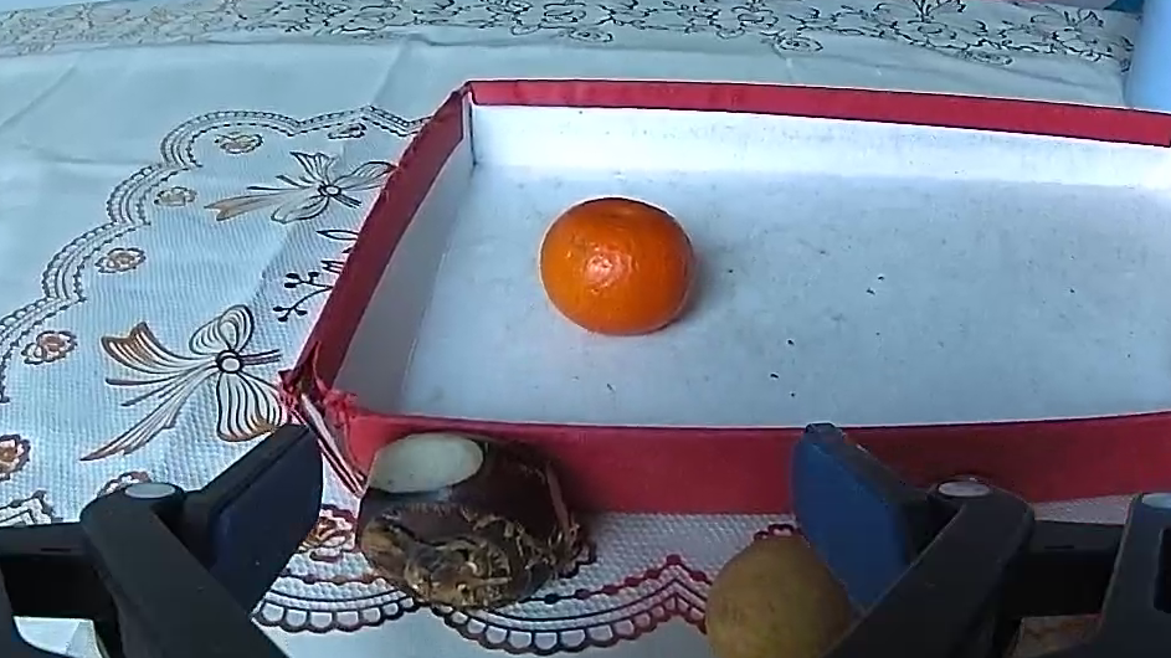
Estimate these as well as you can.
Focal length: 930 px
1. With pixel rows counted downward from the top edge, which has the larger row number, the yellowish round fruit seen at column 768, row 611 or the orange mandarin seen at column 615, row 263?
The yellowish round fruit.
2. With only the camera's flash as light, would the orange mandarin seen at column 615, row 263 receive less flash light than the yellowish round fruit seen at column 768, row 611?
Yes.
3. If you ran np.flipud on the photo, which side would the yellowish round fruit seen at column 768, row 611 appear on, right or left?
Right.
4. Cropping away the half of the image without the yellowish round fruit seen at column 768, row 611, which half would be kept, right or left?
Right.
